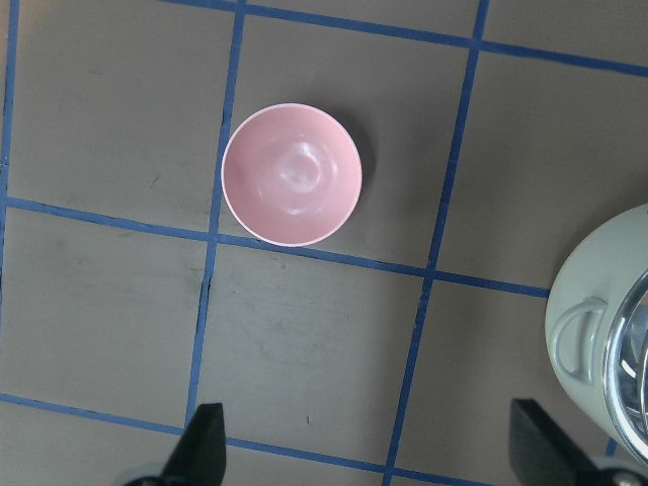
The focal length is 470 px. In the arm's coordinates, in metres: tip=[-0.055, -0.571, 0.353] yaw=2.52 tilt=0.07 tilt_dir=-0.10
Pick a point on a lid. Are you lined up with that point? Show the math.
Lid: at (626, 412)
Where the gripper would land: (358, 252)
Offset right in the picture ~ 0.220 m
Offset up in the picture ~ -0.113 m
Picture right, in the arm's axes = (cos(yaw), sin(yaw)) = (cos(2.52), sin(2.52)) = (-0.813, 0.582)
Picture up, in the arm's axes = (-sin(yaw), cos(yaw)) = (-0.582, -0.813)
Move = offset right * picture right + offset up * picture up = 0.220 * (-0.813, 0.582) + (-0.113) * (-0.582, -0.813) = (-0.113, 0.220) m
Goal = tip + move = (-0.055, -0.571) + (-0.113, 0.220) = (-0.168, -0.351) m
Length of the move = sqrt((-0.113)**2 + 0.220**2) = 0.247 m
Lined up (within 0.02 m)? 0.247 >= 0.02, so no
